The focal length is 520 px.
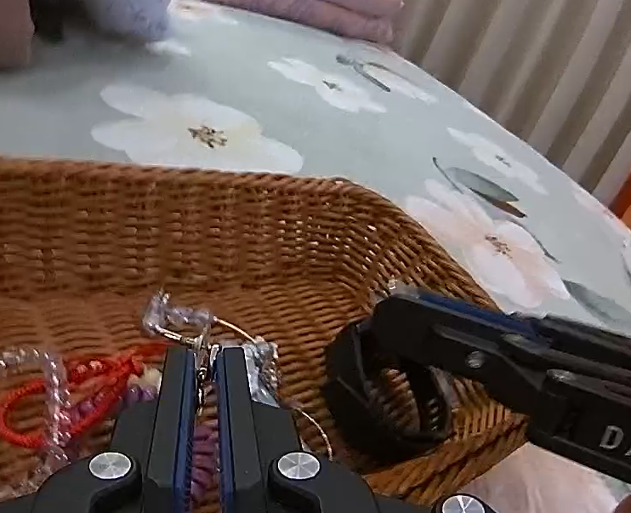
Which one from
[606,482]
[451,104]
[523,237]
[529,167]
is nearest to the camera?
[606,482]

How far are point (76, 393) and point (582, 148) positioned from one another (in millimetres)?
1747

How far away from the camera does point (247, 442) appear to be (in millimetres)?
90

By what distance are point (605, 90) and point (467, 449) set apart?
66.04 inches

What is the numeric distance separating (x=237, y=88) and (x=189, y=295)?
40.0 cm

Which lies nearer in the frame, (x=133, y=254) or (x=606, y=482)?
(x=133, y=254)

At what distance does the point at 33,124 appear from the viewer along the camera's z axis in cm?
35.3

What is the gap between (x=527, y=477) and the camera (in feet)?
0.91

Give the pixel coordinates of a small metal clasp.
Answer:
(196,344)

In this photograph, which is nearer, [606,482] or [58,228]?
[58,228]

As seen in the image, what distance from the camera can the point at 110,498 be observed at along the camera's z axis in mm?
73

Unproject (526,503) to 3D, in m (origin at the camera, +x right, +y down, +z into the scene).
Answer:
(0.127, 0.140, 0.262)

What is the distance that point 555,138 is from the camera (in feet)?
5.32

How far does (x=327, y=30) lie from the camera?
1268 millimetres

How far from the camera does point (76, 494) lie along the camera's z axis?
0.07 metres

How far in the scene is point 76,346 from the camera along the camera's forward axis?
0.678 ft

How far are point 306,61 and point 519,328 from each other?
793 mm

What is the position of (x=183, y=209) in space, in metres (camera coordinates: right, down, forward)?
(-0.067, -0.024, 0.260)
